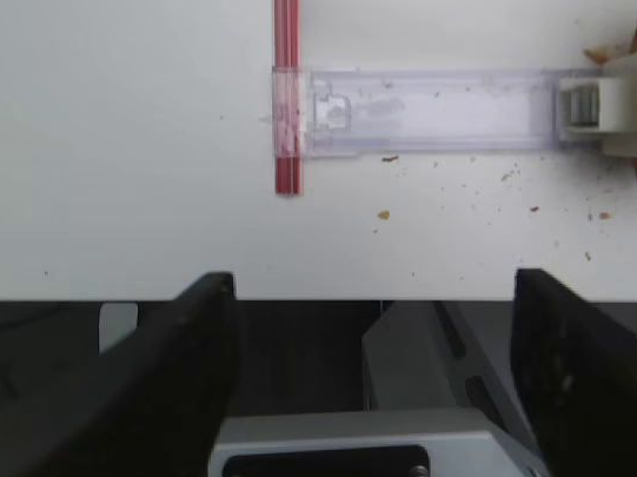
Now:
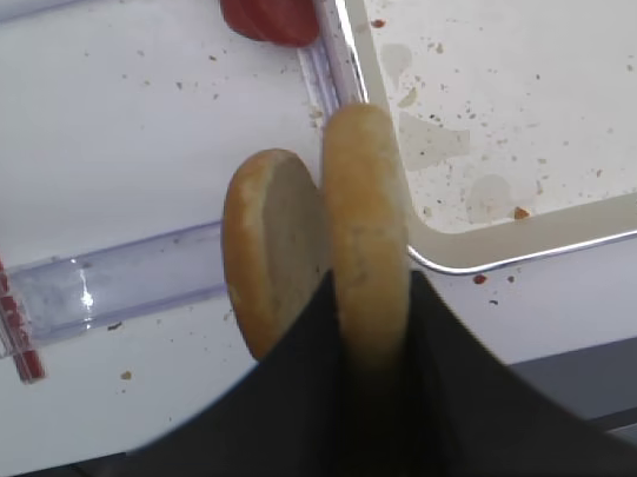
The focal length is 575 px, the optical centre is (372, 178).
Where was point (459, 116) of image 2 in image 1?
out of view
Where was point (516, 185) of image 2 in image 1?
out of view
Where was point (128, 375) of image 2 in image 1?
[386, 215]
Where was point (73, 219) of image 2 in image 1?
[389, 34]
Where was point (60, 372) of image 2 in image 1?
[318, 194]
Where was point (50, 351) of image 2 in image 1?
[315, 169]
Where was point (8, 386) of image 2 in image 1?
[257, 196]
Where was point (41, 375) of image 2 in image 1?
[298, 192]
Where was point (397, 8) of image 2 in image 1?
out of view
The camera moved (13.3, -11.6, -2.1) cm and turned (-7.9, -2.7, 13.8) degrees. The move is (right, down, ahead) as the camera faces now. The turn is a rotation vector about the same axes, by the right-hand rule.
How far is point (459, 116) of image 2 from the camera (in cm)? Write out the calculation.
Match in image 1: out of view, so can't triangulate
Depth ~ 25.2 cm
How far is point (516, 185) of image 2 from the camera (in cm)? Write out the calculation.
Match in image 1: out of view, so can't triangulate
Depth ~ 25.8 cm
